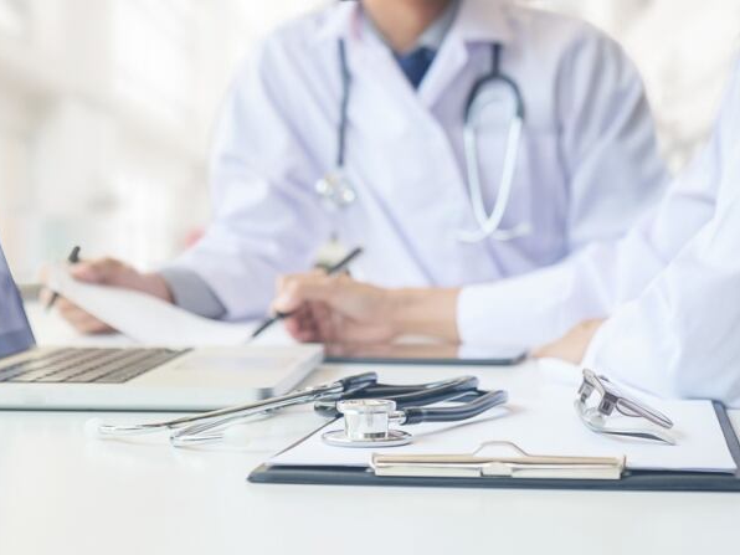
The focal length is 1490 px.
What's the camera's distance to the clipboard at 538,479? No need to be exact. 25 inches.
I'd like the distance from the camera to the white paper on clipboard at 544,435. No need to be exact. 28 inches.
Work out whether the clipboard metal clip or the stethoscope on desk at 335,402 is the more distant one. I'd go with the stethoscope on desk.
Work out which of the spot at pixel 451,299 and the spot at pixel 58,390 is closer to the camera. The spot at pixel 58,390 is closest.
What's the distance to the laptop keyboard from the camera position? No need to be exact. Roughly 36 inches from the viewpoint.
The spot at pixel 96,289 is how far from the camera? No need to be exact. Around 47 inches.
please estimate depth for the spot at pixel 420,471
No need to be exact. The depth is 25 inches.
